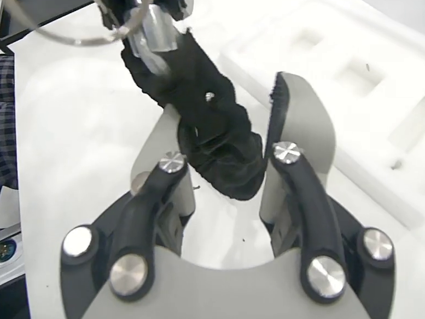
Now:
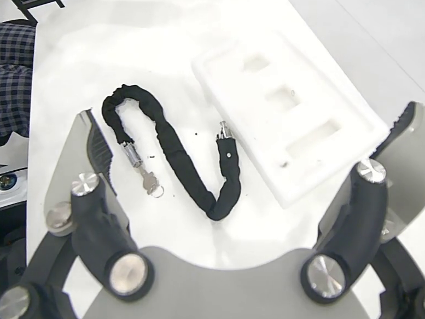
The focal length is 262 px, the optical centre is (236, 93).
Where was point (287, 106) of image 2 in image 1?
[363, 87]
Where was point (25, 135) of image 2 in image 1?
[15, 187]
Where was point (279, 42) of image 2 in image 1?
[326, 11]
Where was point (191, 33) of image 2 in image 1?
[208, 23]
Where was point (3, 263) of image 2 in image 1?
out of view
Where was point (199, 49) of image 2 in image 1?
[223, 40]
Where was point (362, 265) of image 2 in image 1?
on the gripper
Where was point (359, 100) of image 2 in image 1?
out of view
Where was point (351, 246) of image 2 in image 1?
on the gripper
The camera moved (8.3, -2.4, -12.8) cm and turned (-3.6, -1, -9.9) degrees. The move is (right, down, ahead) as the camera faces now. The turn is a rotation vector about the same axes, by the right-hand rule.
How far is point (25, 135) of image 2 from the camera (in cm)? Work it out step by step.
Match in image 1: (15, 187)
Lens distortion: too large to triangulate
Depth: about 63.1 cm
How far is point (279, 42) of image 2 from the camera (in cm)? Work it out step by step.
Match in image 1: (326, 11)
Lens distortion: small
With the camera's turn undone = (326, 11) rotated by (3.6, 1, 9.9) degrees = (348, 10)
Shift in x = 348 - 279 = 69 px
Pixels from centre = 348 - 236 = 112 px
Depth = (focal length * move right - pixels from centre * move ahead) / shift = (262 * 8.3 - 112 * (-12.8)) / 69 = (2174.6 - (-1433.6)) / 69 = 3608.2 / 69 = 52.3 cm
